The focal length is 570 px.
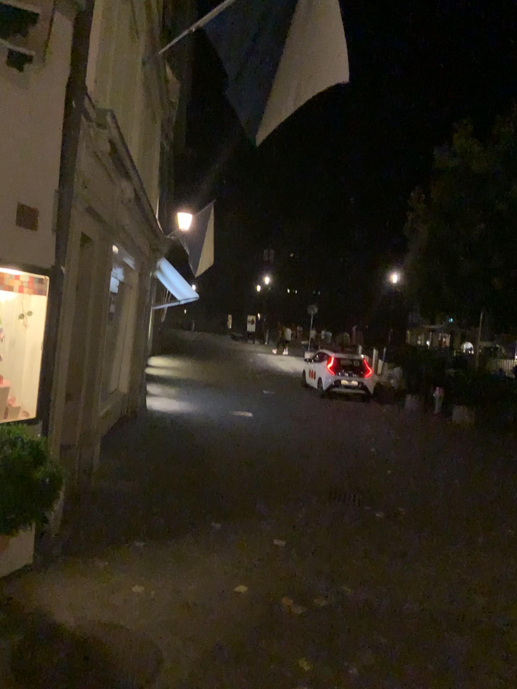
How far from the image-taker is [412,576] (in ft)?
13.8

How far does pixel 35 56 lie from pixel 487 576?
470 cm

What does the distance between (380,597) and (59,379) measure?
8.98 feet

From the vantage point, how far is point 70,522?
462 centimetres

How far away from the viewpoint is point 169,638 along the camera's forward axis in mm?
3021

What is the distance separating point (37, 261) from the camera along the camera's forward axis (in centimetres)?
360

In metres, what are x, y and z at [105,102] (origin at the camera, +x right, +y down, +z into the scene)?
(-1.24, -1.91, 4.65)

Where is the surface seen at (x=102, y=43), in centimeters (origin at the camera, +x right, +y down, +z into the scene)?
(-124, -234, 457)

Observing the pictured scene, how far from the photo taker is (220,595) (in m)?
3.60

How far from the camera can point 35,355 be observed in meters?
3.73

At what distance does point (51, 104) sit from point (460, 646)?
159 inches

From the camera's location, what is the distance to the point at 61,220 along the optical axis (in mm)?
3775

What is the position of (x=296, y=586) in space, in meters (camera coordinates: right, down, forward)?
(0.26, 1.68, 3.84)

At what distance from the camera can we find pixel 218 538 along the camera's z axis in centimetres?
462

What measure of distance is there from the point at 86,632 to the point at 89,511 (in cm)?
204

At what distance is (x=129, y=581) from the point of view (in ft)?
12.0
